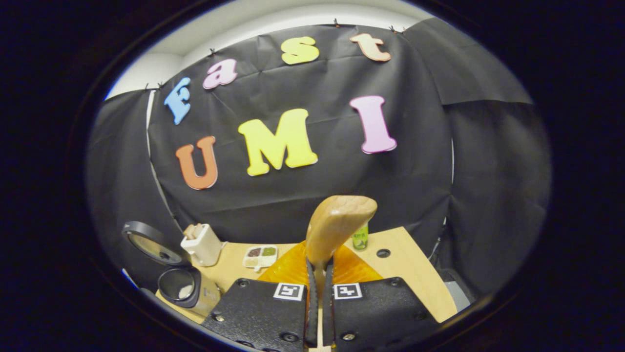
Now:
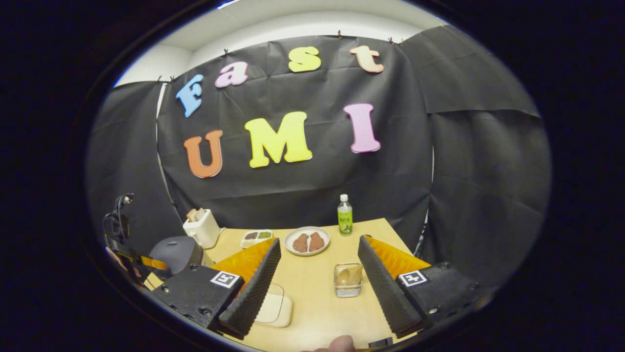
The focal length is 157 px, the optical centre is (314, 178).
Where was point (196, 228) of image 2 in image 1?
[194, 246]
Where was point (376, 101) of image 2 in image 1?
[386, 93]
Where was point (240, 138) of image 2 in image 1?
[234, 143]
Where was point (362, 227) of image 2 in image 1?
[378, 238]
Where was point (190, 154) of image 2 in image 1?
[183, 164]
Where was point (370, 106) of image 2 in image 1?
[380, 99]
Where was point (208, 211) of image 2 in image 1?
[206, 226]
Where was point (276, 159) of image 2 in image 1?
[277, 165]
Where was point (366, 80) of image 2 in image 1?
[373, 70]
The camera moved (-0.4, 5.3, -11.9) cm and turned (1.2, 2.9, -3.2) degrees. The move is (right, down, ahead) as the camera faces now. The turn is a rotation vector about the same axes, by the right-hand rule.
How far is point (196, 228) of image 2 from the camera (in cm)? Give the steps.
In image 1: (194, 246)
Lens distortion: too large to triangulate
Depth ≈ 56.0 cm
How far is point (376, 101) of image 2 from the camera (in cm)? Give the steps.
In image 1: (386, 93)
Lens distortion: too large to triangulate
Depth ≈ 77.8 cm
